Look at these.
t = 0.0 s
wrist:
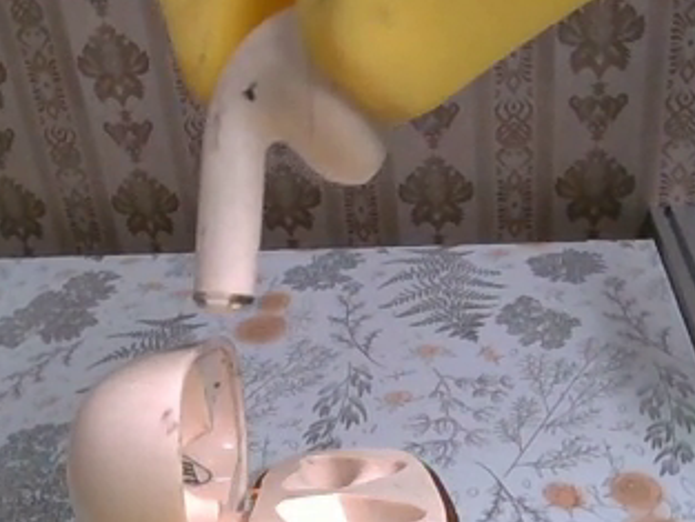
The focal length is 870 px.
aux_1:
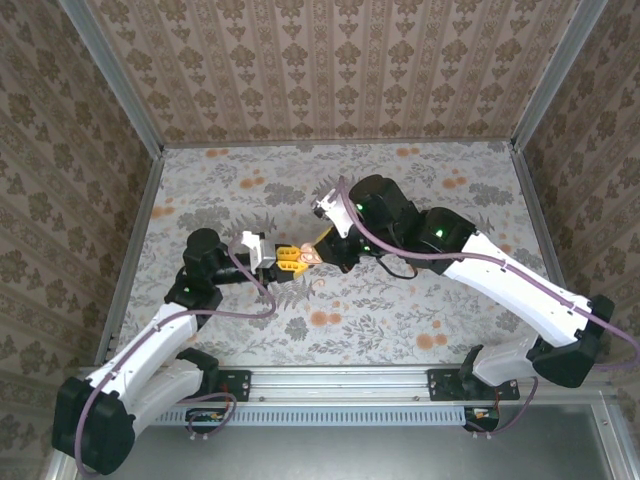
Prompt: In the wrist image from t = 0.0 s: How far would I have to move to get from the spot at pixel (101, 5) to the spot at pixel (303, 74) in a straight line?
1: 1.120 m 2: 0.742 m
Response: 2: 0.742 m

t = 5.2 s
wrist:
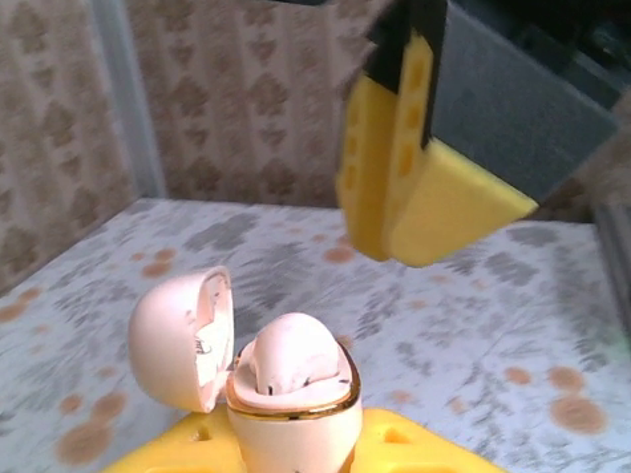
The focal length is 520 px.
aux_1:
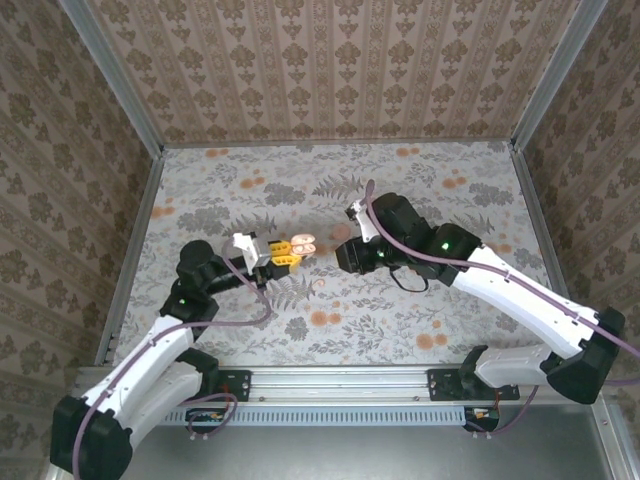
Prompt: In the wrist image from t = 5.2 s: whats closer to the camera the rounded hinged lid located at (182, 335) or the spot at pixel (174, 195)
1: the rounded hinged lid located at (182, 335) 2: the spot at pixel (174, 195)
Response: 1: the rounded hinged lid located at (182, 335)

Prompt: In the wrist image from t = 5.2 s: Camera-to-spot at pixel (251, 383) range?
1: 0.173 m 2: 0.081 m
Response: 2: 0.081 m

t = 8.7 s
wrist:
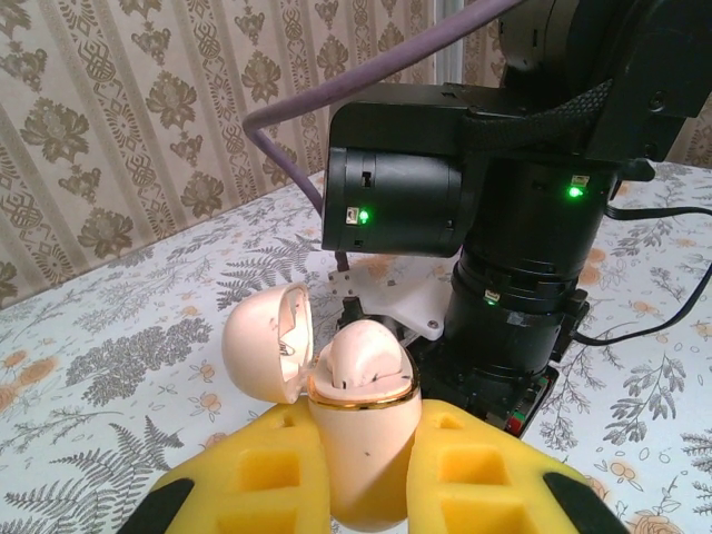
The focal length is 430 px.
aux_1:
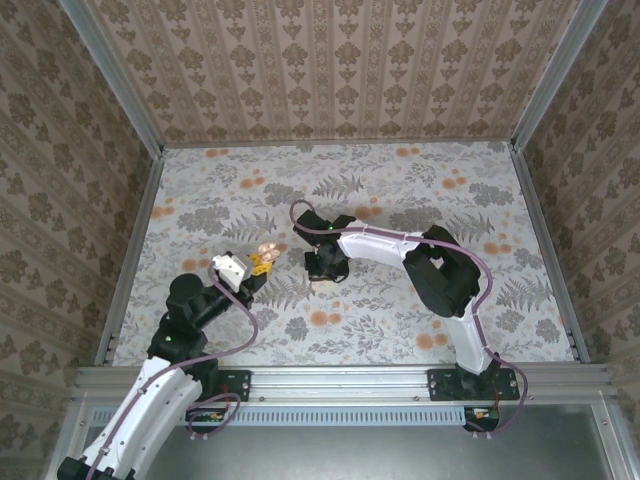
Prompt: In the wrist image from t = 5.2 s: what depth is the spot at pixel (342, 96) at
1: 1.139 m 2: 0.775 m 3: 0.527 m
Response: 2: 0.775 m

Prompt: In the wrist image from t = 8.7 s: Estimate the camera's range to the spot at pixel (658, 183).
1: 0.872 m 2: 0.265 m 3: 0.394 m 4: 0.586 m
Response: 4: 0.586 m

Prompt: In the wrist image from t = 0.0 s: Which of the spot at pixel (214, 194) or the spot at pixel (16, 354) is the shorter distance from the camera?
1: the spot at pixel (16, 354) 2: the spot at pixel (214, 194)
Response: 2: the spot at pixel (214, 194)

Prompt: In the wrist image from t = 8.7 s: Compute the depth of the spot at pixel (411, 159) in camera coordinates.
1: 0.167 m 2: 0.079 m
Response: 1: 0.167 m

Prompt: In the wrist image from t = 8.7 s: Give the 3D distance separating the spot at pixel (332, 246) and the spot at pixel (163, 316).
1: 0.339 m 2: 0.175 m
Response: 1: 0.339 m

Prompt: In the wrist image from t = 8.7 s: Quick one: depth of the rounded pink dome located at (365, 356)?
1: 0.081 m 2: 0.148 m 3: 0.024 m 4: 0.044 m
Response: 1: 0.081 m

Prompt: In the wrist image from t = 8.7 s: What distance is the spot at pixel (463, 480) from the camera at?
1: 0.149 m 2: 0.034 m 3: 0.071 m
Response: 3: 0.071 m

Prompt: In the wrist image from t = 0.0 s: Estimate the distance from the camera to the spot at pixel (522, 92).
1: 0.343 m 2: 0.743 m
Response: 2: 0.743 m

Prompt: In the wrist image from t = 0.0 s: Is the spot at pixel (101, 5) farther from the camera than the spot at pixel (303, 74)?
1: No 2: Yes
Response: 2: Yes

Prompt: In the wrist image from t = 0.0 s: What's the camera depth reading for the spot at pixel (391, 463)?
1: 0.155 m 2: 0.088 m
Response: 2: 0.088 m

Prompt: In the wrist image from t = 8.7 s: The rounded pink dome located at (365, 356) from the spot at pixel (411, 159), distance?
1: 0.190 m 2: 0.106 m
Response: 2: 0.106 m

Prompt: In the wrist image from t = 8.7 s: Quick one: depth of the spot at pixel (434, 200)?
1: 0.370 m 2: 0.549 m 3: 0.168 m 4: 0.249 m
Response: 3: 0.168 m

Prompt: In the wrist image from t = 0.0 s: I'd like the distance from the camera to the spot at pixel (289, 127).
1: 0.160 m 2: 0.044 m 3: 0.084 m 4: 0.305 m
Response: 3: 0.084 m

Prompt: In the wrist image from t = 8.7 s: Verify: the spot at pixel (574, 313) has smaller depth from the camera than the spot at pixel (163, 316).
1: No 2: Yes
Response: 2: Yes

